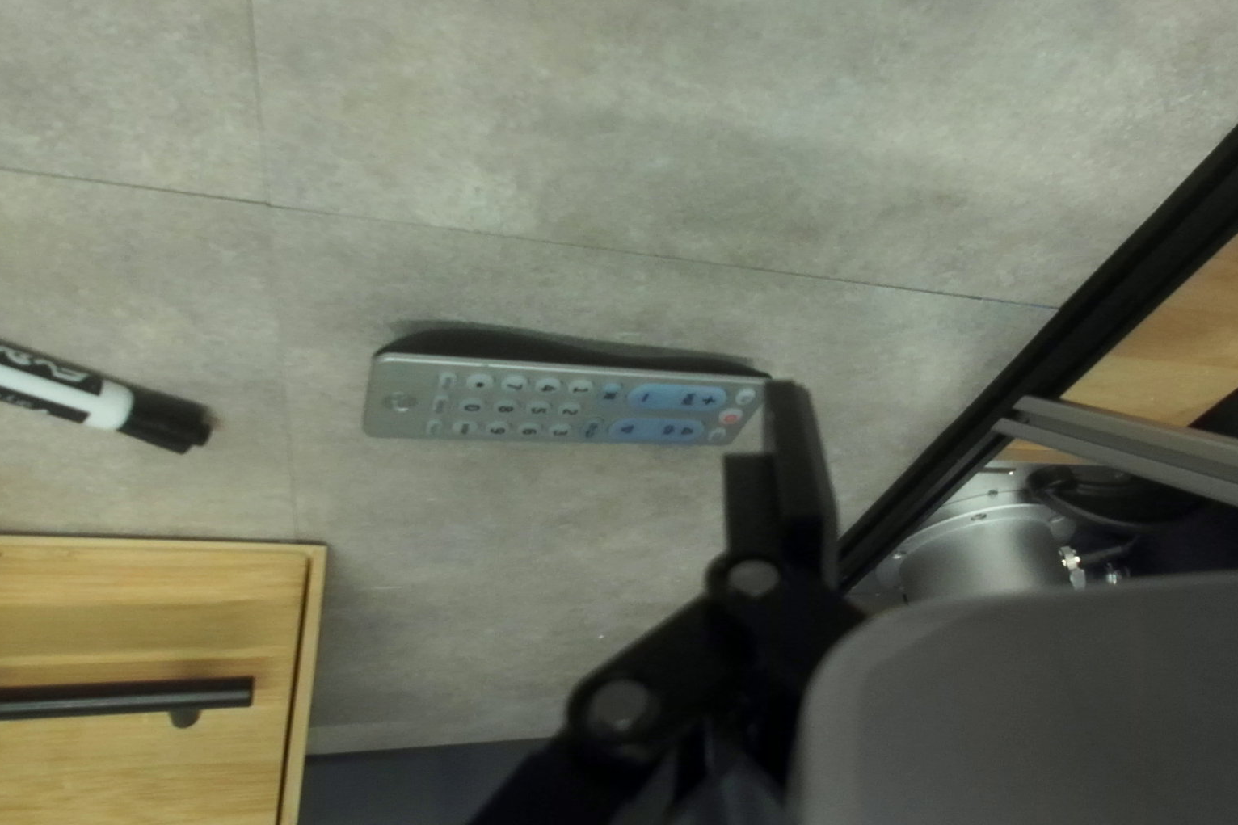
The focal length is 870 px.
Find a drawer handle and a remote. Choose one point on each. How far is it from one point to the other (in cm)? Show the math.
Drawer handle: pixel (176, 696), depth ≈ 34.6 cm
Remote: pixel (467, 384), depth ≈ 30.3 cm
Difference in the image plane ≈ 17.8 cm
Depth difference = 34.6 − 30.3 = 4.3 cm
Total distance = √(difference in the image plane² + depth difference²) = √(17.8² + 4.3²) = 18.3 cm
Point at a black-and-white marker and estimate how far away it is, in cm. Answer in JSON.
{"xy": [20, 377], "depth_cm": 28.4}
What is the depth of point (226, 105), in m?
0.231
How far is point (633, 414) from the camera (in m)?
0.342
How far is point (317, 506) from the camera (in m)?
0.405
